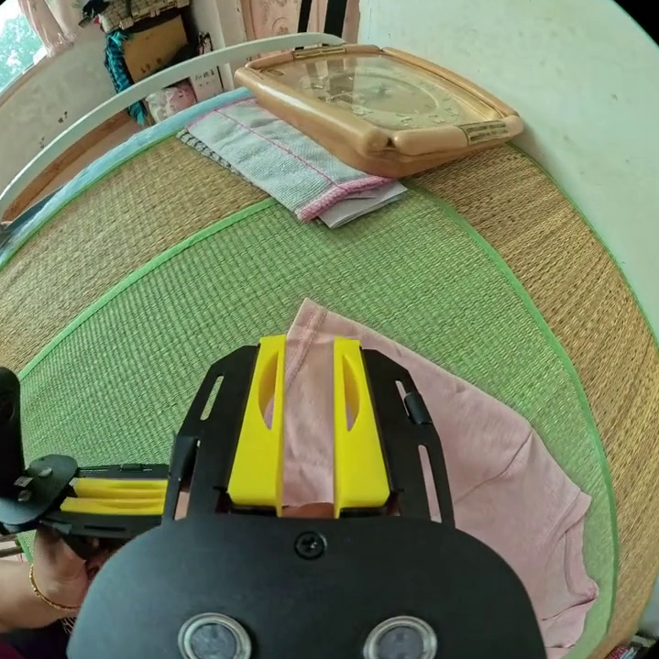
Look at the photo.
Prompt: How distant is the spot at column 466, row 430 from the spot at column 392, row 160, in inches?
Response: 11

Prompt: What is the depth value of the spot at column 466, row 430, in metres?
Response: 0.20

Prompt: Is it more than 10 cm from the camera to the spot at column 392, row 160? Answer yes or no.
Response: yes

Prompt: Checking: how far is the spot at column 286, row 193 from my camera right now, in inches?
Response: 10

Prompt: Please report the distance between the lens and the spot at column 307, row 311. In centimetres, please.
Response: 24

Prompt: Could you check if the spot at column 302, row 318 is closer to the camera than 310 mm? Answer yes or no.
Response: yes

